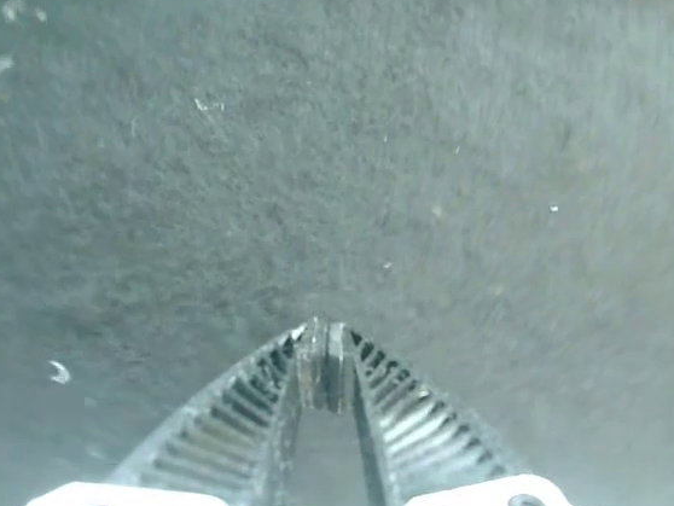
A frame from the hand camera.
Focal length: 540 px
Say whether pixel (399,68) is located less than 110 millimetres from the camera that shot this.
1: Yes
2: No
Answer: 2
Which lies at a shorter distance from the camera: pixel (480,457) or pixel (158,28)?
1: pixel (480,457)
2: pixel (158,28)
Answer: 1
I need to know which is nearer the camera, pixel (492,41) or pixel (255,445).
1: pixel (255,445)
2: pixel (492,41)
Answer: 1
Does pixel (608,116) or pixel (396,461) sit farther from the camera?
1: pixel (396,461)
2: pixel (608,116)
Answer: 2
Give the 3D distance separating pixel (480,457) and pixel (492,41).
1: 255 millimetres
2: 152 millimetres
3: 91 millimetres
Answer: 2
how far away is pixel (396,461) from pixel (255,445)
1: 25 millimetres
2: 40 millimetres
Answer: 1
